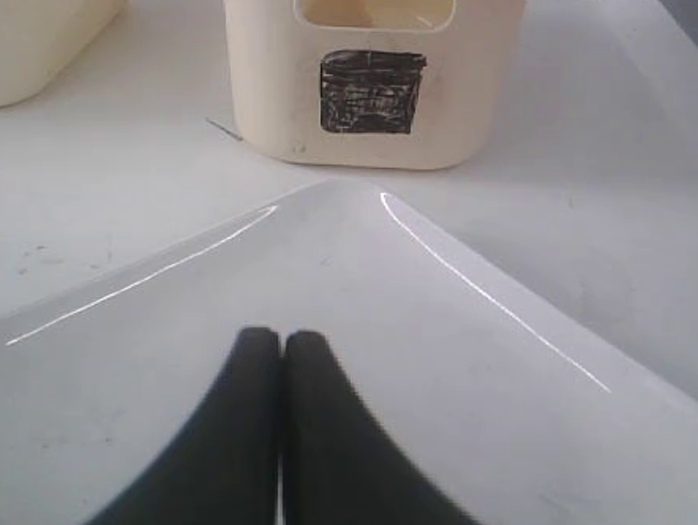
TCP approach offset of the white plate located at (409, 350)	194 mm
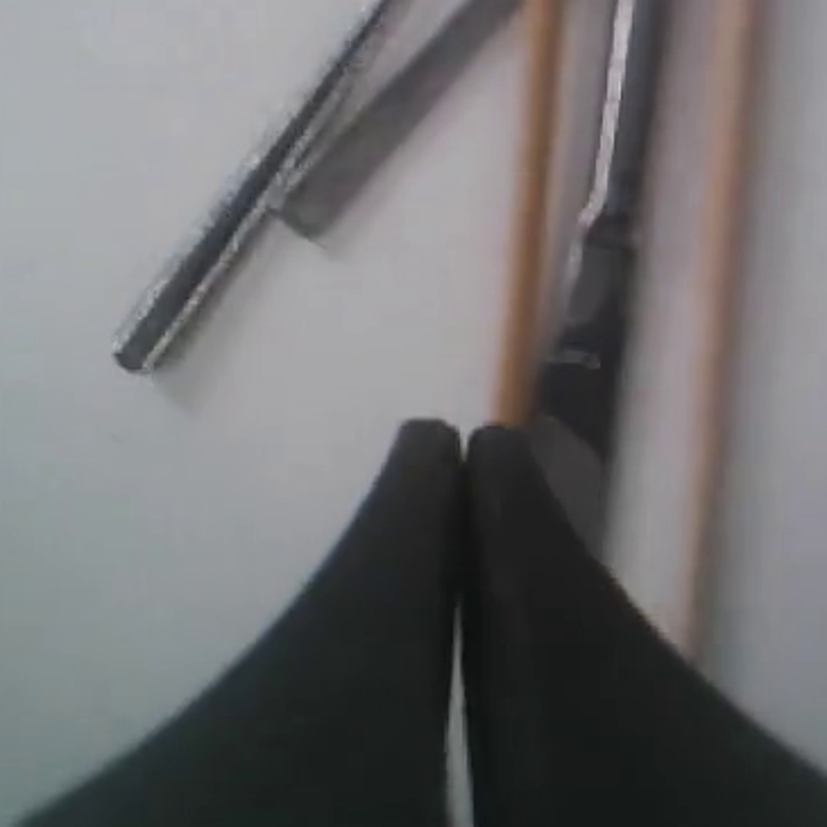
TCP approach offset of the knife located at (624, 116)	115 mm
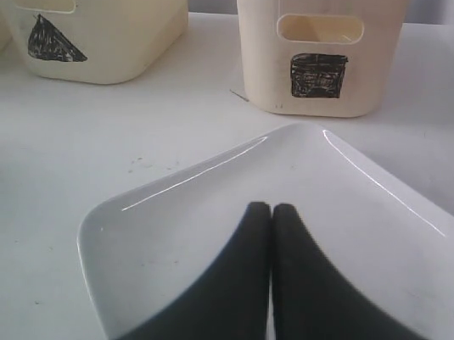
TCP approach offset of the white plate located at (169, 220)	190 mm
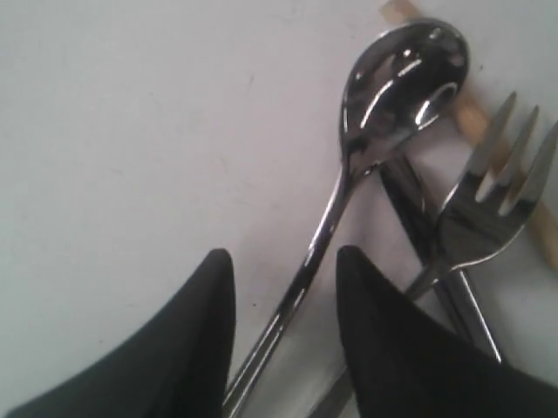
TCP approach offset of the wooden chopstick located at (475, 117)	33 mm
